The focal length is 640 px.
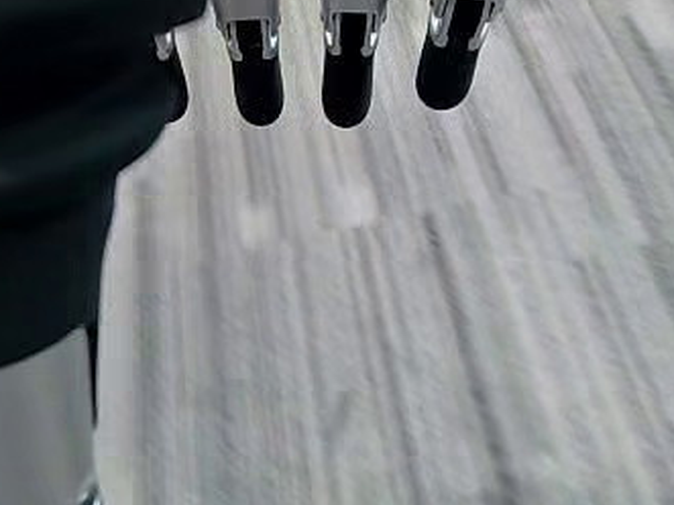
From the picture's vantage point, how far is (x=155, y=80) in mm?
106

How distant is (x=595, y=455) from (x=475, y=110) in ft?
1.254

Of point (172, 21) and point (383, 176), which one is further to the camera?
point (383, 176)

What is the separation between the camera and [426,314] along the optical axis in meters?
0.616

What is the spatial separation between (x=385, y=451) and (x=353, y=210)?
24.8 cm

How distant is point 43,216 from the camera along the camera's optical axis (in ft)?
0.338

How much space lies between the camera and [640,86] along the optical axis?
0.754 meters

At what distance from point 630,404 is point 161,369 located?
0.424 m

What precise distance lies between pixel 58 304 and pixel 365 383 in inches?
19.24

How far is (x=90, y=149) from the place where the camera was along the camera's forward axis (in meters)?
0.100

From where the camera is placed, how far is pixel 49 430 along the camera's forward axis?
0.125 m

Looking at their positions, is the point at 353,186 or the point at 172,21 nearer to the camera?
the point at 172,21

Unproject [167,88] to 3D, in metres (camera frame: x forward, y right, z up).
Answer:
(0.108, -0.029, 0.028)

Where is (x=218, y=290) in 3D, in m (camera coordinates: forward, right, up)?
(0.637, -0.119, -0.038)

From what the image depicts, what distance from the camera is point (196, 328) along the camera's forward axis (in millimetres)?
617

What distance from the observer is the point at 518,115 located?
2.409 ft

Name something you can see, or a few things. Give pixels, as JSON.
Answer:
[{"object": "floor", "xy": [591, 249]}]
